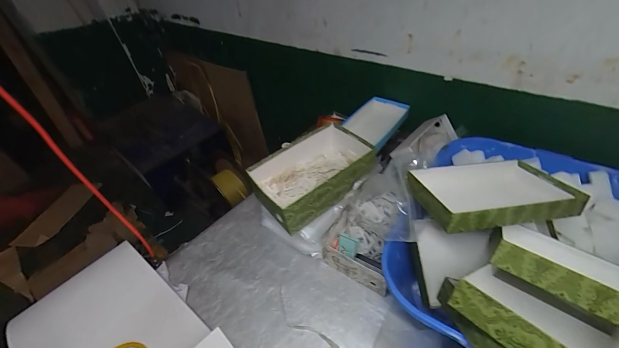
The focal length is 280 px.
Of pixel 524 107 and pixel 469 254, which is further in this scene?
pixel 524 107

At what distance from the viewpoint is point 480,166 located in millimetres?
692

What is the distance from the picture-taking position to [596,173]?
0.703 metres

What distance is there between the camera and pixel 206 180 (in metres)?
1.595

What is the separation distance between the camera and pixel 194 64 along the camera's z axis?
206.0cm

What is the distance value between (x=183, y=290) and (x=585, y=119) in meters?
1.207

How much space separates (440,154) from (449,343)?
49.6 cm

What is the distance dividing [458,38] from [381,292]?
720 mm

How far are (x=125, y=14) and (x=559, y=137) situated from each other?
2.767 metres

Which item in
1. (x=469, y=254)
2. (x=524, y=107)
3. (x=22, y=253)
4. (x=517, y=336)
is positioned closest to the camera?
(x=517, y=336)

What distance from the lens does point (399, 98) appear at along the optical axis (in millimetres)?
1052

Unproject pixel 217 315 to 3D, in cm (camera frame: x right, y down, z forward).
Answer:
(-23.7, 36.2, 71.4)

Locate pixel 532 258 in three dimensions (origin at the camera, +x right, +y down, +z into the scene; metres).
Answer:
(0.378, 0.143, 0.472)

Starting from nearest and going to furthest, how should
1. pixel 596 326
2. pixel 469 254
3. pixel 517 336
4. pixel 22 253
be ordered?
pixel 517 336 → pixel 596 326 → pixel 469 254 → pixel 22 253

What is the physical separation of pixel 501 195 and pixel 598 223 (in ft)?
0.755

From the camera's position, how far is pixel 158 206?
196.7 centimetres

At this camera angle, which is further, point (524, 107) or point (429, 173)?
point (524, 107)

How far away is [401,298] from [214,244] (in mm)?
595

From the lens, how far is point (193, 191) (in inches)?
71.01

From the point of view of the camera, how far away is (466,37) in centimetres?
74.5

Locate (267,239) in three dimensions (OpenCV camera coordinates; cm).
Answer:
(-13.0, 20.6, 86.8)

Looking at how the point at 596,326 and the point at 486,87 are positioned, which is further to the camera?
the point at 486,87

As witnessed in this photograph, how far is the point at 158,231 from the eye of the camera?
1947mm
